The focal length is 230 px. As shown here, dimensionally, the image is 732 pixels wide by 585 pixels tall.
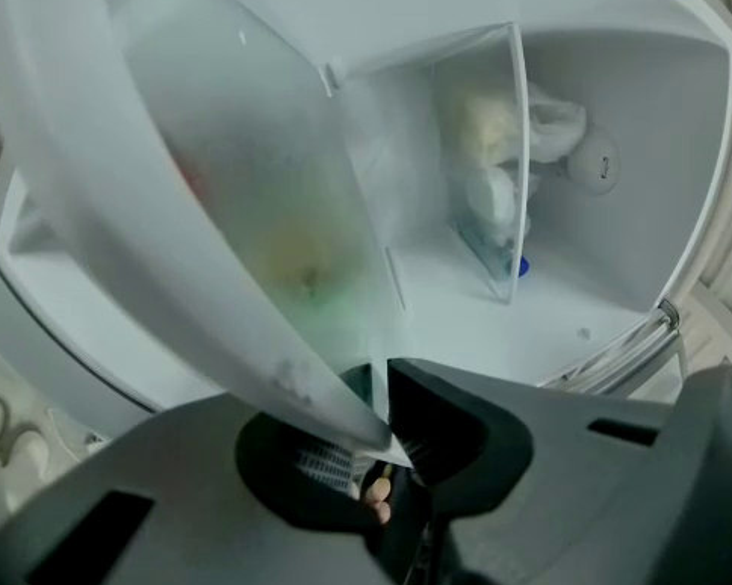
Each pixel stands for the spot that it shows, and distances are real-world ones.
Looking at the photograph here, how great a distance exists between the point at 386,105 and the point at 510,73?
23.5cm

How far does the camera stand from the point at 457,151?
357 mm

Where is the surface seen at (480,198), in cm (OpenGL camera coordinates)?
(20.6, 16.5, -35.9)

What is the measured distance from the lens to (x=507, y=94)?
0.758 ft

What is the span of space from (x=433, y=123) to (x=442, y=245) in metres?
0.28

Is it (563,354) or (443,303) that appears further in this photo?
(443,303)

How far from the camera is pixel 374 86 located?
12.84 inches

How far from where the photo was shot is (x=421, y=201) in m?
0.51

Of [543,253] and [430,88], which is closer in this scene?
[430,88]

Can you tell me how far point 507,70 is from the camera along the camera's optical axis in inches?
8.80

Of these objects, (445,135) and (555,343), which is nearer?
(555,343)

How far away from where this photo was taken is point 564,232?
1.271 feet

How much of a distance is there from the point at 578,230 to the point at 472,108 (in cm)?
33.3

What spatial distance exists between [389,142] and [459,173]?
0.16 meters

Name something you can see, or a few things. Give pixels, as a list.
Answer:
- shelf (197, 201)

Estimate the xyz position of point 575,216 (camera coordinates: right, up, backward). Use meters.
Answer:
(0.426, 0.139, -0.343)

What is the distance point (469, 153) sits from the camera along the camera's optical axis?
0.32m

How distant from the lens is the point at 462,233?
0.52 metres
